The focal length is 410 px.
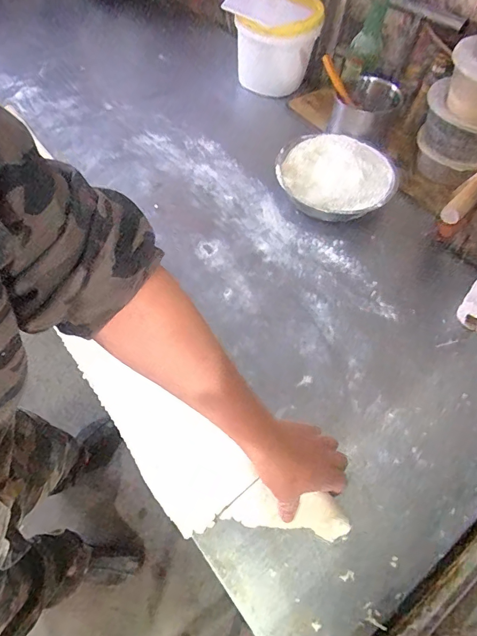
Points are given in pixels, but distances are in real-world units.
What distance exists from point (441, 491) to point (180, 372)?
1.327 feet

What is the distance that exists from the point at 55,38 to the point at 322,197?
1.17 m

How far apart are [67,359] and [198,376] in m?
1.26

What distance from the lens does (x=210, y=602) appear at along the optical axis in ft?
4.11

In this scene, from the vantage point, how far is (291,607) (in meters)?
0.47

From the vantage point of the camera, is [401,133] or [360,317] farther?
[401,133]

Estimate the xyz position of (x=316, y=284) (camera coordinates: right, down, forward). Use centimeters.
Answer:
(13.5, -5.9, 72.4)

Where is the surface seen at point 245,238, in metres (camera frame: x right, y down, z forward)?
(0.012, -0.150, 0.775)

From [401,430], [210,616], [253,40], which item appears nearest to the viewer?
[401,430]

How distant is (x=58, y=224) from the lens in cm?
28.1

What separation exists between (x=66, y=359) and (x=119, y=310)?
4.218ft

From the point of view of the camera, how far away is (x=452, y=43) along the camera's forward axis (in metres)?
0.82

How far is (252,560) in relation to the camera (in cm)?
49.7

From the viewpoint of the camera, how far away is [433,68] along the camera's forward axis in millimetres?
883

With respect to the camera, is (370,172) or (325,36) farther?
(325,36)

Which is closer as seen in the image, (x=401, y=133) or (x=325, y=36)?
(x=401, y=133)

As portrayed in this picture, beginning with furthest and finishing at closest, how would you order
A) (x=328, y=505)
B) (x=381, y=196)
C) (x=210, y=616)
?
(x=210, y=616)
(x=381, y=196)
(x=328, y=505)

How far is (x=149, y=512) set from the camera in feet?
4.50

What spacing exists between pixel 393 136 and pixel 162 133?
0.48 m

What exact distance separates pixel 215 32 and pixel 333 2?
42.2cm

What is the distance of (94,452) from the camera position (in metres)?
1.37

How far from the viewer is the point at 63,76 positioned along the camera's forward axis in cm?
99.0

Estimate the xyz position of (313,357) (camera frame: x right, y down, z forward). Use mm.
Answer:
(116, 61, 647)
